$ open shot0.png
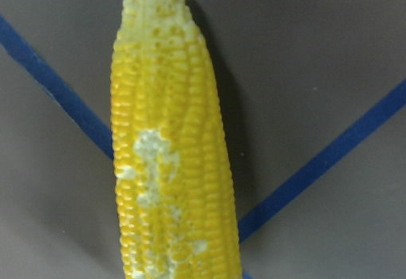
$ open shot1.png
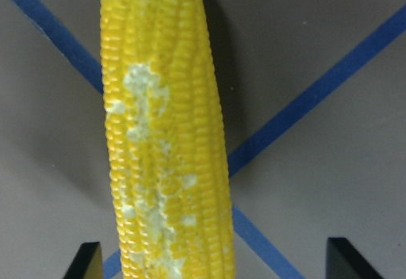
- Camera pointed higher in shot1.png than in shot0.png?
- no
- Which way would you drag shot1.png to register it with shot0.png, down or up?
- down
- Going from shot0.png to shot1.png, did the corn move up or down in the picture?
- up
